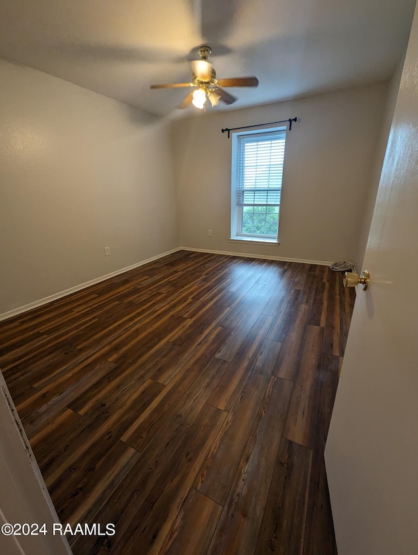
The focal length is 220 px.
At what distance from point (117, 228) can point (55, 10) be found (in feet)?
7.37

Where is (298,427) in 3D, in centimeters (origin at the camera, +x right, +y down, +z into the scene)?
(48, 81, 118)

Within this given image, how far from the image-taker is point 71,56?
2.08m

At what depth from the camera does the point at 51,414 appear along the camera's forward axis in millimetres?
1291

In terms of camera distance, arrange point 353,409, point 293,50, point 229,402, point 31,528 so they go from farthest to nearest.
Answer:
1. point 293,50
2. point 229,402
3. point 353,409
4. point 31,528

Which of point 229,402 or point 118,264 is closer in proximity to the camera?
point 229,402

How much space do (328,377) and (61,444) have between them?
1640 millimetres

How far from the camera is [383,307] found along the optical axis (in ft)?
1.82

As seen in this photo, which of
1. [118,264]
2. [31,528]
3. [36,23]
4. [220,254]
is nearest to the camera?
[31,528]

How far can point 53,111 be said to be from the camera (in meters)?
2.48

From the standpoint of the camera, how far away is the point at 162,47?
1.98 m

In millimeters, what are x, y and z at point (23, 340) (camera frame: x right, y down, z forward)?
(-1699, 578, 1993)

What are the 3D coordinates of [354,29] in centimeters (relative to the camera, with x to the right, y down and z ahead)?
(122, -208, 182)

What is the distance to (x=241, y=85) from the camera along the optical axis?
208cm

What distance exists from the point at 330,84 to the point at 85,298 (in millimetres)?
4153

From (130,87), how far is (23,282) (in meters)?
2.70

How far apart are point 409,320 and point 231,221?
400cm

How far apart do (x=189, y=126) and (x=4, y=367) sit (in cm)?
437

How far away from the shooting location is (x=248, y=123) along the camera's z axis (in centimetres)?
356

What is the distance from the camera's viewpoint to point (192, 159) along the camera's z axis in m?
4.20

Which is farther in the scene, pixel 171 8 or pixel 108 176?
pixel 108 176

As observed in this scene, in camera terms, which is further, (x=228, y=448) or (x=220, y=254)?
(x=220, y=254)

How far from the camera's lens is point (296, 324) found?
2.10 metres
